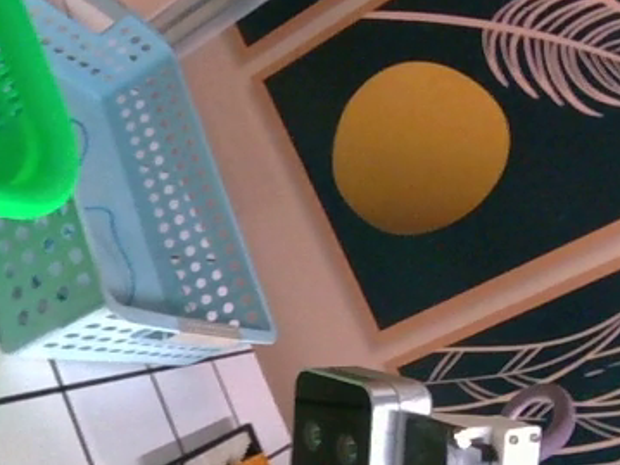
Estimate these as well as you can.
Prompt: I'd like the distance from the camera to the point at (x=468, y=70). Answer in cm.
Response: The point at (x=468, y=70) sits about 71.1 cm away.

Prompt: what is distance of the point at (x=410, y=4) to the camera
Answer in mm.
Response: Its depth is about 735 mm.

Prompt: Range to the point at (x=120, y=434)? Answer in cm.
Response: The point at (x=120, y=434) sits about 42.9 cm away.

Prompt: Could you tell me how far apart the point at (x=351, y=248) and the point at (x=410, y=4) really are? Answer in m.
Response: Close to 0.258 m.

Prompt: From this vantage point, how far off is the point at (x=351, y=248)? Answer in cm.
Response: It's about 73.3 cm away.

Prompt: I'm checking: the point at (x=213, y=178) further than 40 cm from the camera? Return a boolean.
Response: True

